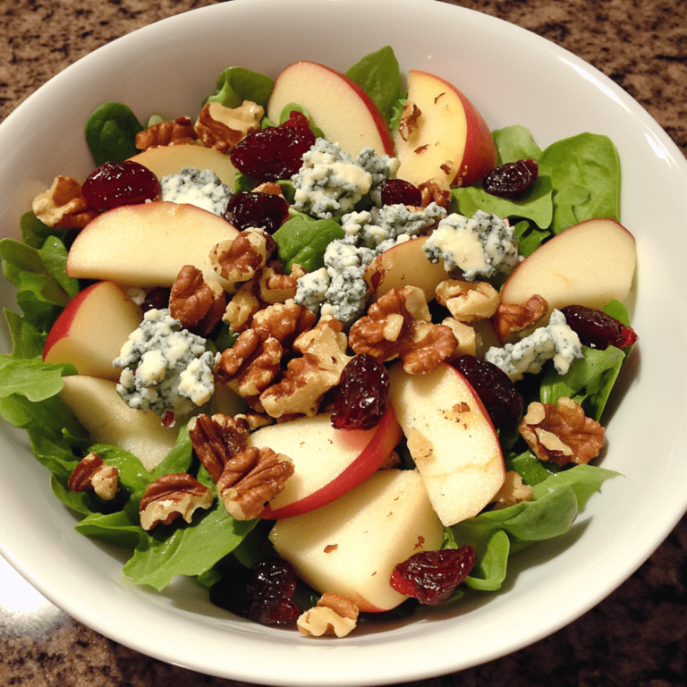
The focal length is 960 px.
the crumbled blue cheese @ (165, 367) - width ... 1.2 in
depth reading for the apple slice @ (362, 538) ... 10.5 in
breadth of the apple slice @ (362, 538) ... 1.4 in
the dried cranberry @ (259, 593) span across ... 0.7 in
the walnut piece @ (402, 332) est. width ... 0.9 in
